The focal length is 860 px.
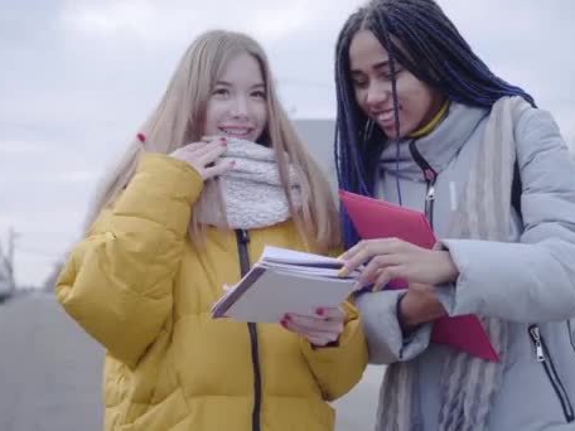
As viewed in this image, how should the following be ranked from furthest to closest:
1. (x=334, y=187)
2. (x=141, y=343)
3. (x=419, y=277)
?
(x=334, y=187) > (x=141, y=343) > (x=419, y=277)

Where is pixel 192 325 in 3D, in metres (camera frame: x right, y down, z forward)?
(-0.24, 0.27, 2.14)

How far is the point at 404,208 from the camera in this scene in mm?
1933

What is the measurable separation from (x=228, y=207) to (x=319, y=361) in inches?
18.2

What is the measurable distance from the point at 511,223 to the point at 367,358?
1.80ft

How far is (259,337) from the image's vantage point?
2190 millimetres

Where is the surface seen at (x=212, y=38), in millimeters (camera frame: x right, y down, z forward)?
(-210, -495, 2400)

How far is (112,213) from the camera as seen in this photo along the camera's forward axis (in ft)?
6.98

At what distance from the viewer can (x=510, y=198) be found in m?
1.96

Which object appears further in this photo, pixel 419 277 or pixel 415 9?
pixel 415 9

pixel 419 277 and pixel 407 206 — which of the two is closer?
pixel 419 277

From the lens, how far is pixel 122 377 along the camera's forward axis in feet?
7.22

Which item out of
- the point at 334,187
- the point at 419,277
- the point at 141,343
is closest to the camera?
the point at 419,277

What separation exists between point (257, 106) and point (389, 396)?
0.87 metres

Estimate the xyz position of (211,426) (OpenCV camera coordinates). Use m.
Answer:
(-0.18, 0.51, 2.07)

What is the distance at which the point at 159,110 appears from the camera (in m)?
2.41

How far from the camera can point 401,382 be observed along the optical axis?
7.10ft

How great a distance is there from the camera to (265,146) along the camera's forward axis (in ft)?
8.00

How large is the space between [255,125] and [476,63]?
63 cm

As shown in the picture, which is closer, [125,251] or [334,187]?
[125,251]

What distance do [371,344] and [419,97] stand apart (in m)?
0.64

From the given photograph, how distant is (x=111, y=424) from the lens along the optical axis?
7.07 feet

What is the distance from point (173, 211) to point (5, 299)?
68603 millimetres
